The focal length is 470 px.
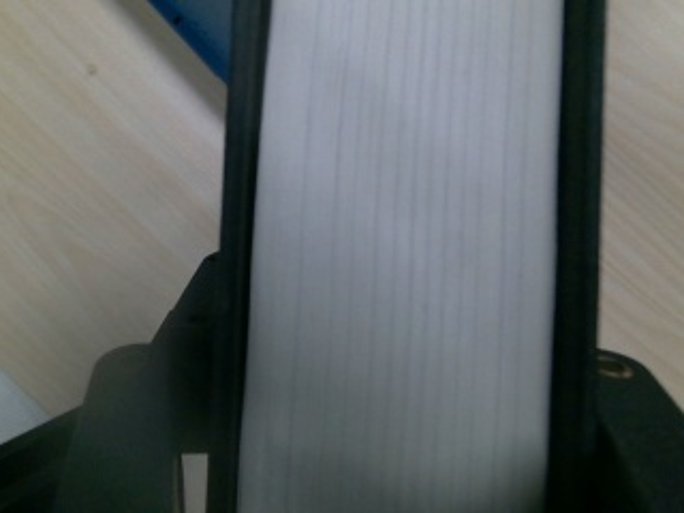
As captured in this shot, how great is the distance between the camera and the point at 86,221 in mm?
242

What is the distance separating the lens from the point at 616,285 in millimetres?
278

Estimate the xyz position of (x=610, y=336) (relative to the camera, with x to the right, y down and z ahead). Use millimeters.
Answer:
(152, 46, 277)

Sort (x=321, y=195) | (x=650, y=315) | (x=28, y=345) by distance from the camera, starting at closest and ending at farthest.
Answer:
(x=321, y=195)
(x=28, y=345)
(x=650, y=315)

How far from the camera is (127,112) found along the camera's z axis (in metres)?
0.247

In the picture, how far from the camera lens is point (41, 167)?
24.0cm

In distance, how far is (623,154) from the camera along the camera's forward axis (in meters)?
0.282

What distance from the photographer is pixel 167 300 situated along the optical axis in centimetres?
24.6

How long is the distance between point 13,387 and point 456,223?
0.980 ft

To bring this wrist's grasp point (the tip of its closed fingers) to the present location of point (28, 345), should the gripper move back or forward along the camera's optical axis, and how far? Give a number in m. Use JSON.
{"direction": "forward", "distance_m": 0.123}

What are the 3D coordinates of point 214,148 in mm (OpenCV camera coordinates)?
(-71, -60, 252)

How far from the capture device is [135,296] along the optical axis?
0.244 meters

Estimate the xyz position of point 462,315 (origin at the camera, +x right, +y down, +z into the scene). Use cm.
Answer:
(1.6, 0.8, 6.2)

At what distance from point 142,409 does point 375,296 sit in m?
0.035

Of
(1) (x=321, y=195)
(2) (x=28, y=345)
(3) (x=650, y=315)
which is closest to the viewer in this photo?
(1) (x=321, y=195)

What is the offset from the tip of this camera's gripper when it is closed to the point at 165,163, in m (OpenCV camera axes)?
(-0.097, -0.058, 0.136)

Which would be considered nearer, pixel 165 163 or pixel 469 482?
pixel 469 482

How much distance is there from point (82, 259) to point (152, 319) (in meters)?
0.050

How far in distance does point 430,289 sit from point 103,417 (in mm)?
47

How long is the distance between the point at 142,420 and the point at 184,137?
0.719 ft

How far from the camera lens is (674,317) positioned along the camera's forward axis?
28.2 centimetres

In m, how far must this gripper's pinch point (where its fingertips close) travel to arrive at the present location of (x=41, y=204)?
0.209

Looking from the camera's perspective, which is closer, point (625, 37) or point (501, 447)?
point (501, 447)

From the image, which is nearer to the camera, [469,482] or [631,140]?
[469,482]

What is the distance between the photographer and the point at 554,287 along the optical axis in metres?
0.063

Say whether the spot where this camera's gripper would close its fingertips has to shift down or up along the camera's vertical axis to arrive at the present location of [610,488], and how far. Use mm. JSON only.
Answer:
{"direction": "down", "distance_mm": 23}
